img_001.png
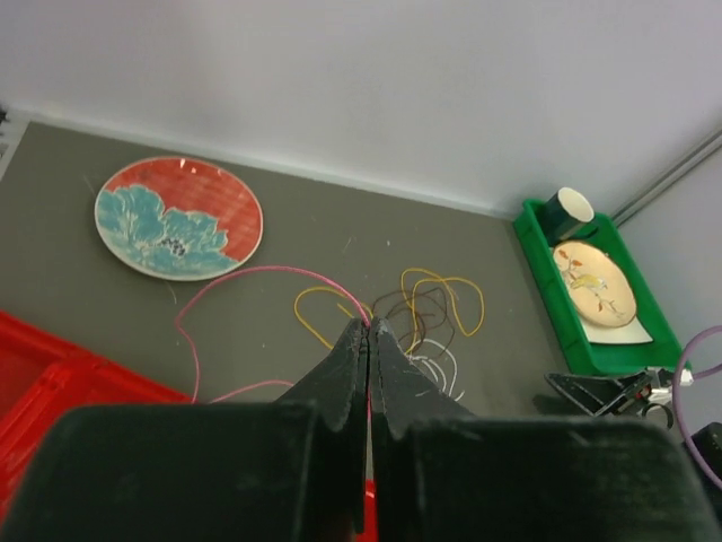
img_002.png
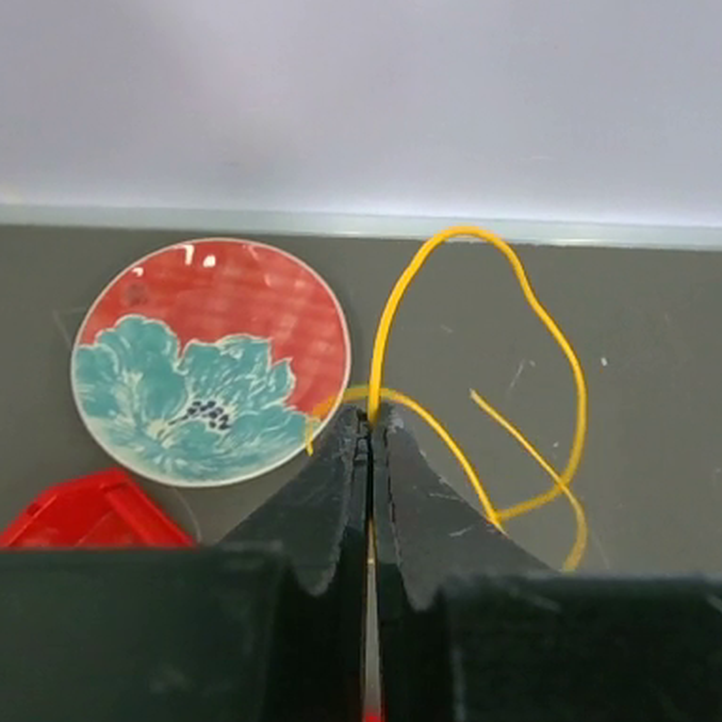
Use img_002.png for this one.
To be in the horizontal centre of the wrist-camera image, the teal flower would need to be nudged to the right.
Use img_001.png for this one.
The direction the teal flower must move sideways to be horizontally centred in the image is right.
